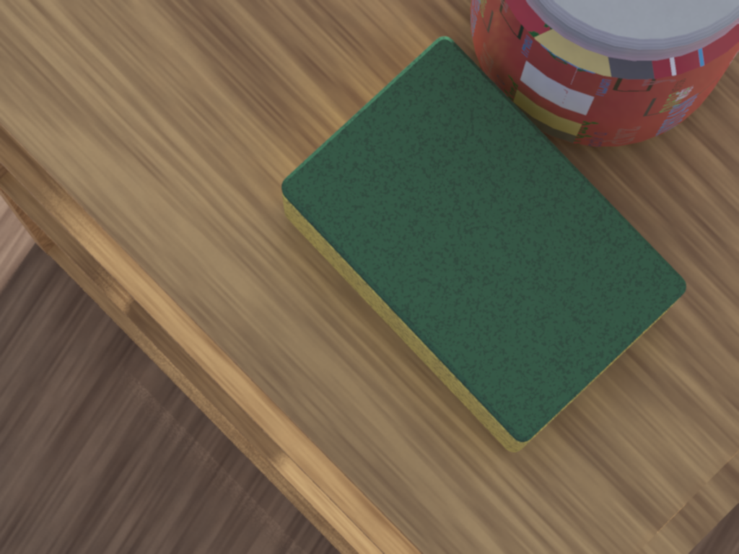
**Question:** From where this photo was taken, how far away is the sponge at pixel [479, 243] in millimetres?
**Answer:** Roughly 634 mm

**Question:** depth from camera for the point at [387, 22]
(in millimetres)
**Answer:** Roughly 682 mm

**Question:** Along the viewing direction, how far away is the point at [206, 410] in millimetres?
**Answer:** Roughly 1216 mm

**Question:** Is the point at [206, 400] or the point at [237, 350] the nearer one?
**Answer:** The point at [237, 350]

**Question:** Which has the lower depth value, the point at [460, 137] or the point at [297, 506]?
**Answer:** The point at [460, 137]

